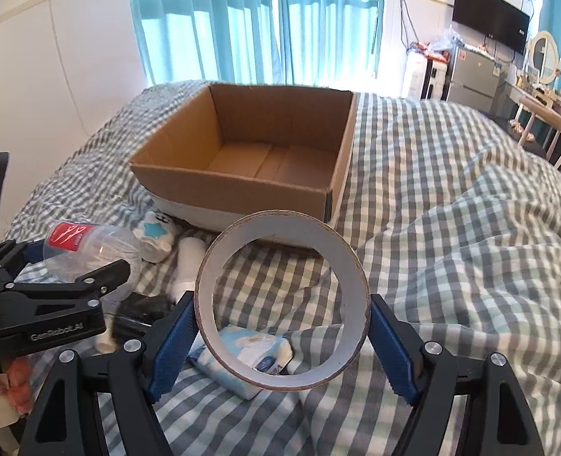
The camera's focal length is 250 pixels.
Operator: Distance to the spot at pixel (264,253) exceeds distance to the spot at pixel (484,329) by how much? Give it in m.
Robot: 0.169 m
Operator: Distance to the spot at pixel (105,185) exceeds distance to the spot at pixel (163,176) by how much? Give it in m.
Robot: 0.153 m
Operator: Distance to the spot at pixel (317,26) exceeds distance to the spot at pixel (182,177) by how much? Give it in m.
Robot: 1.484 m
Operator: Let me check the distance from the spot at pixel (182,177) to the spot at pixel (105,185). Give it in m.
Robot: 0.283 m
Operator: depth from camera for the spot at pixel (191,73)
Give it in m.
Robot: 1.084 m
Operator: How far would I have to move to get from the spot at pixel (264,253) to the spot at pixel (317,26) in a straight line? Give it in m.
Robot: 2.339 m
